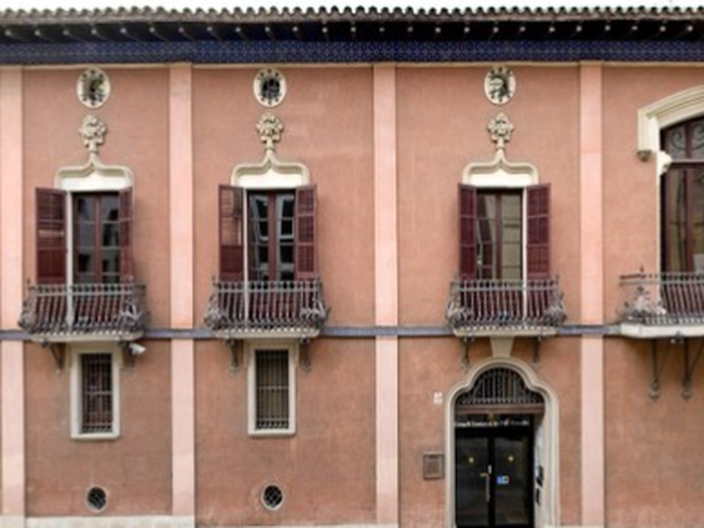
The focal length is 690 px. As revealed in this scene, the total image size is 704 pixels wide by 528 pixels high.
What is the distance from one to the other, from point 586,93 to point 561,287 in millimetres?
3777

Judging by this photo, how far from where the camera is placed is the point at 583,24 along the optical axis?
12.9 m

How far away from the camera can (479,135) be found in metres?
13.4

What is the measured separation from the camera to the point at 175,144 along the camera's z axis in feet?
44.7

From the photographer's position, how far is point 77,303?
13391mm

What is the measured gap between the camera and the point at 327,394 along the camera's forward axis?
13.2m

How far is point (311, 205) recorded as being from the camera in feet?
43.4

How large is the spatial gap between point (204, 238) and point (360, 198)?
3.10 meters

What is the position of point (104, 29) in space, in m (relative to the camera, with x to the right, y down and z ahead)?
(-4.56, -4.32, 13.37)

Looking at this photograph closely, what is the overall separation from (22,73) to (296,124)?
536cm

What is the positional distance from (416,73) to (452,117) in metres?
1.10

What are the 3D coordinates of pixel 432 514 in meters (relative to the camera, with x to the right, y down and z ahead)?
(1.56, 4.80, 12.97)

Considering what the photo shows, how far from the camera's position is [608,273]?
13.1 m

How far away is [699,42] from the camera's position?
13158 mm

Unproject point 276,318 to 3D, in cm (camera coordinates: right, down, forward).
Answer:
(-139, 103, 1300)

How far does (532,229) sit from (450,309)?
7.27 ft

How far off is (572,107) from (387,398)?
666 centimetres

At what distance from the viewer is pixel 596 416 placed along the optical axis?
12887mm
